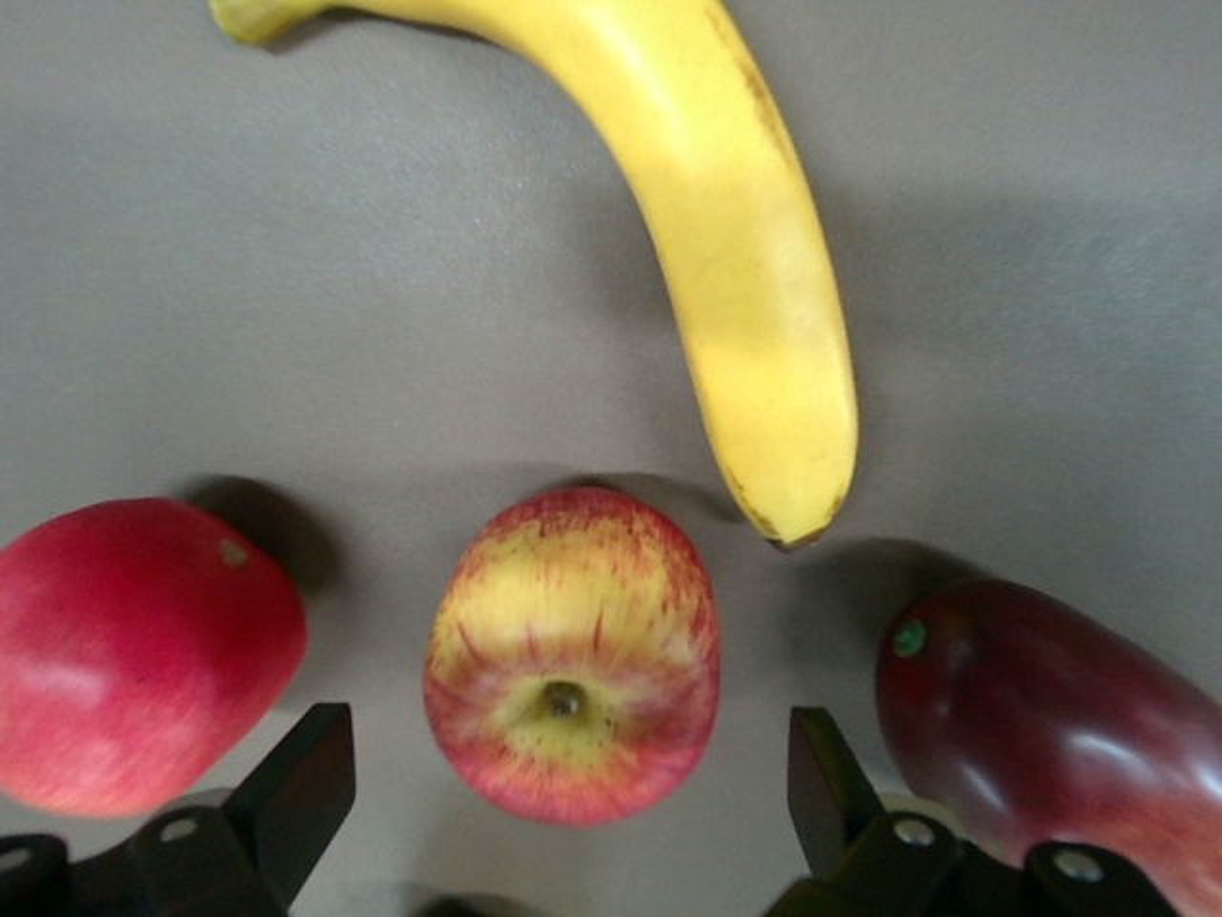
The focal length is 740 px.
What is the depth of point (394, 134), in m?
0.184
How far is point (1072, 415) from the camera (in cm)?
19.1
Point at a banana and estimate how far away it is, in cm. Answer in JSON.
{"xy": [663, 77], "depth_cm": 14.0}
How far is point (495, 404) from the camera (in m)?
0.203
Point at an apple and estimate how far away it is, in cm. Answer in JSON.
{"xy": [575, 644], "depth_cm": 14.9}
